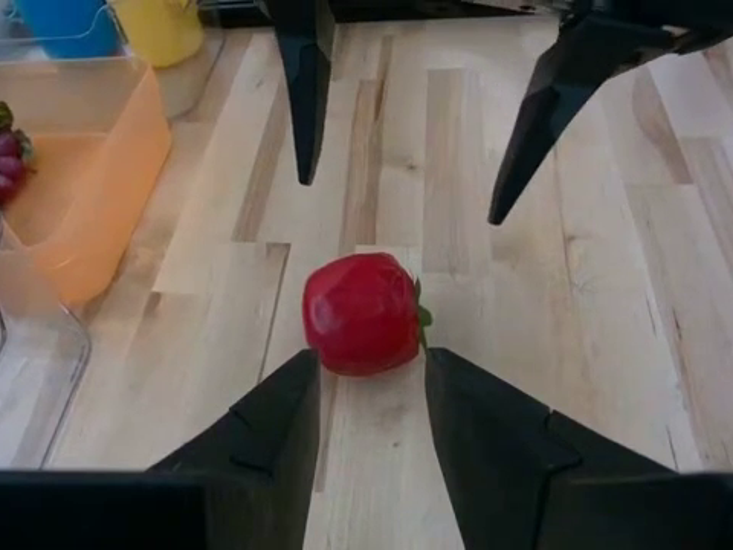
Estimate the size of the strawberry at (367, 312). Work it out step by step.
Actual size ≈ 5.9 cm
Edges: (306, 336), (419, 293)
Size in pixels = √((419 − 306)² + (336 − 293)²) = 121 px
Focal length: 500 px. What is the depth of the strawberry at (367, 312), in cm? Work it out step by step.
Depth = focal length × actual size ÷ size in pixels = 500 × 5.9 ÷ 121 = 24.4 cm
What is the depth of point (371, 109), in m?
0.409
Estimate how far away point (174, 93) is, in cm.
45.2
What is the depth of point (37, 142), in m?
0.428
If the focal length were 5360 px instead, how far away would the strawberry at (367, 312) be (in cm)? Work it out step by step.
Depth = focal length × actual size ÷ size in pixels = 5360 × 5.9 ÷ 121 = 261.4 cm
